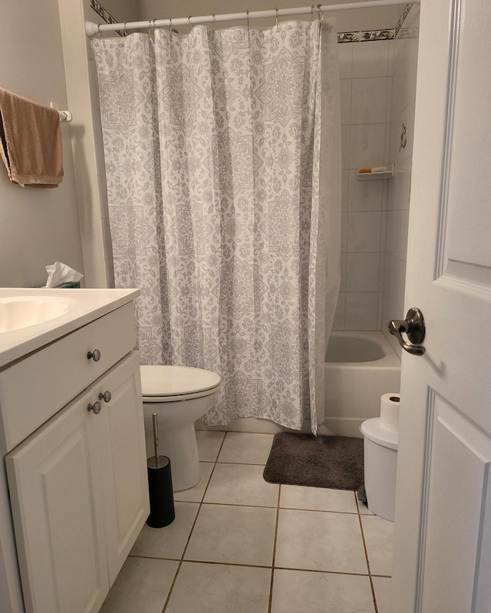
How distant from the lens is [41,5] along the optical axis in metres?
1.90

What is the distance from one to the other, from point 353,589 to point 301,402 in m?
0.94

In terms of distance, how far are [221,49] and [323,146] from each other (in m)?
0.62

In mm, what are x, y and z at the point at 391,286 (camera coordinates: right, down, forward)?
(848, -116, 2660)

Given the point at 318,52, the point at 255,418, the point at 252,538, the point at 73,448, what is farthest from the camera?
the point at 255,418

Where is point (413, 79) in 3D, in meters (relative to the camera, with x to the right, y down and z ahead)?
(0.78, -1.05, 2.12)

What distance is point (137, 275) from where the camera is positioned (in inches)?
88.2

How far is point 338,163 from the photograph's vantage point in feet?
7.07

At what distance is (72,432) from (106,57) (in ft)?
5.89

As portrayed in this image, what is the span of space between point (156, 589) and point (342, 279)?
2041 mm

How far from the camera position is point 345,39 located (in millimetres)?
2639

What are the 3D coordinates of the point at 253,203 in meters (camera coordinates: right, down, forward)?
(0.04, -0.47, 2.12)

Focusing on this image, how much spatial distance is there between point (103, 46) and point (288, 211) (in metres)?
1.12

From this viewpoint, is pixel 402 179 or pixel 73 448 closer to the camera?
pixel 73 448

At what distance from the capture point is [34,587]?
88 cm

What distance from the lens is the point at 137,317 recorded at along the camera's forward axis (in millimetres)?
2287

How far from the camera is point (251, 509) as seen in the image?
69.5 inches

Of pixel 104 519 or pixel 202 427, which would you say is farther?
pixel 202 427

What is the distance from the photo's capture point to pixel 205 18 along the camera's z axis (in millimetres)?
1993

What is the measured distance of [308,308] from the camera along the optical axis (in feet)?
7.16

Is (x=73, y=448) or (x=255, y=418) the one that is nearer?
(x=73, y=448)

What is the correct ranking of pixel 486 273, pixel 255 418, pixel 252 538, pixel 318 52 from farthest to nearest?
pixel 255 418 > pixel 318 52 > pixel 252 538 > pixel 486 273

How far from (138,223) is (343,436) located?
4.80 ft
